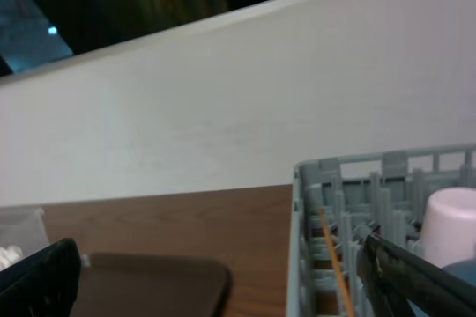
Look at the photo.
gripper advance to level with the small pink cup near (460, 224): 14.0 cm
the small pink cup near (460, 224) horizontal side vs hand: Right
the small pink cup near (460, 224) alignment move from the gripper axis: Right by 22.5 cm, down by 9.2 cm
